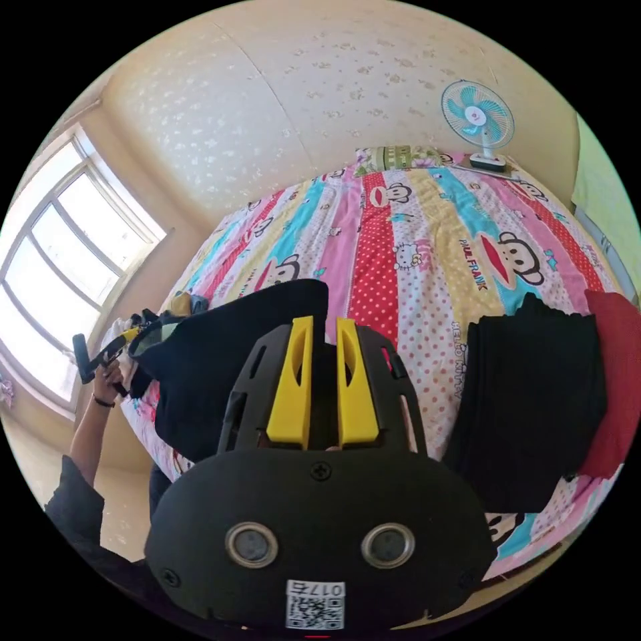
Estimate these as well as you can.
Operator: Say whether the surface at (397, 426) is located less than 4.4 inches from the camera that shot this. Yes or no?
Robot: Yes
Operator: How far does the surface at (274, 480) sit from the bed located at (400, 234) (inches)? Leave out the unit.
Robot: 21.4
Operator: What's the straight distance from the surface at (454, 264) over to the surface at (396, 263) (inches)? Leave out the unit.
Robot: 5.3
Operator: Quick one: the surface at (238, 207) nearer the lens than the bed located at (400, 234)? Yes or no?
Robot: No
